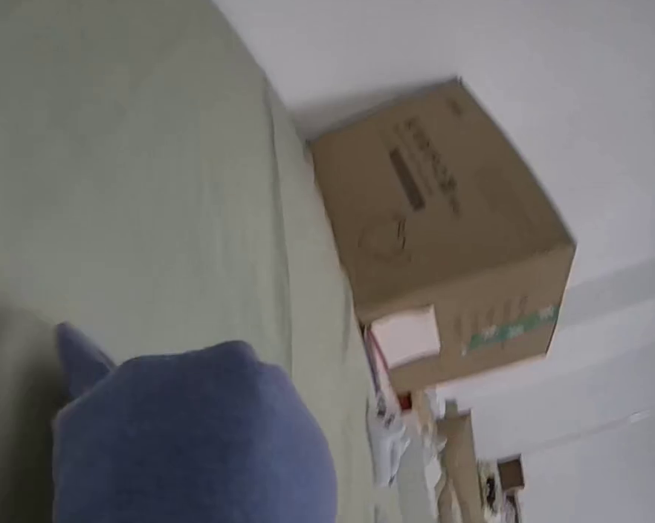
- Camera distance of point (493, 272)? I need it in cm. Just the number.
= 83
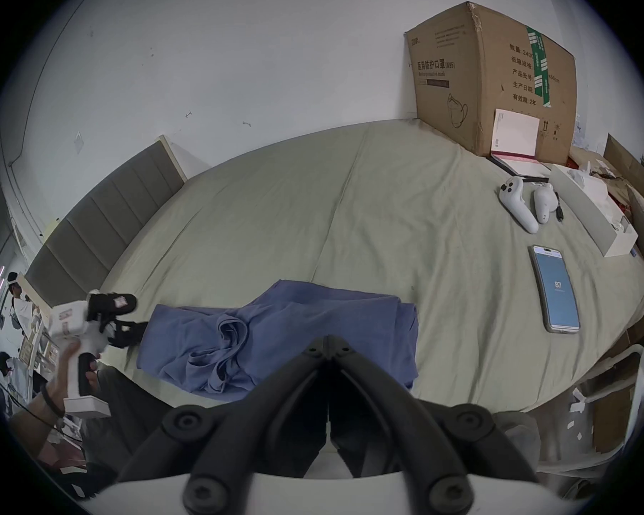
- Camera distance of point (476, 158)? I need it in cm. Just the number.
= 42
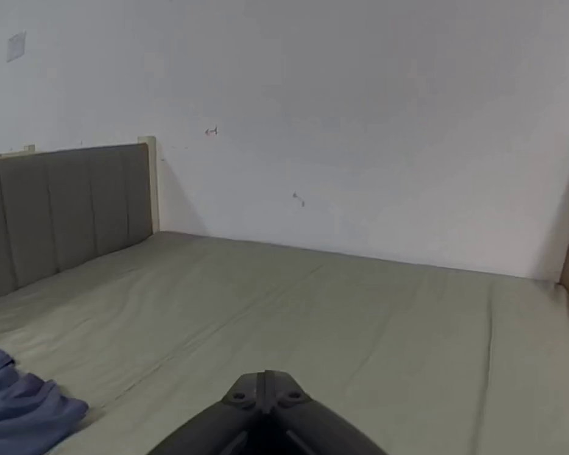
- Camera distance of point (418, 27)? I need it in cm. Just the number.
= 89
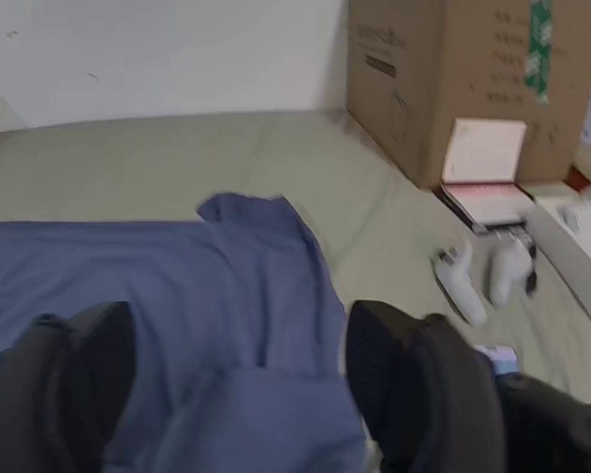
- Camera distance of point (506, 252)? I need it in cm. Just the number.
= 47
